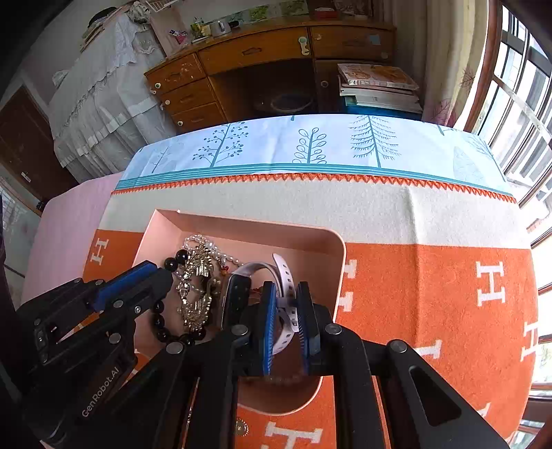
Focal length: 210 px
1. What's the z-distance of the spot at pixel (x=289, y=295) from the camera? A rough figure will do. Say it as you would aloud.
twelve centimetres
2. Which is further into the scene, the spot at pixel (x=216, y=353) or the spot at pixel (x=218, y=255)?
the spot at pixel (x=218, y=255)
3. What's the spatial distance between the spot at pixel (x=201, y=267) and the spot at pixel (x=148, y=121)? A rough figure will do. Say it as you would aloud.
one hundred twenty-five centimetres
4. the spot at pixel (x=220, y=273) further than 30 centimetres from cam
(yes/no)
no
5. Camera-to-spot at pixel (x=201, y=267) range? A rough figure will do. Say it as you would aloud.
nineteen centimetres
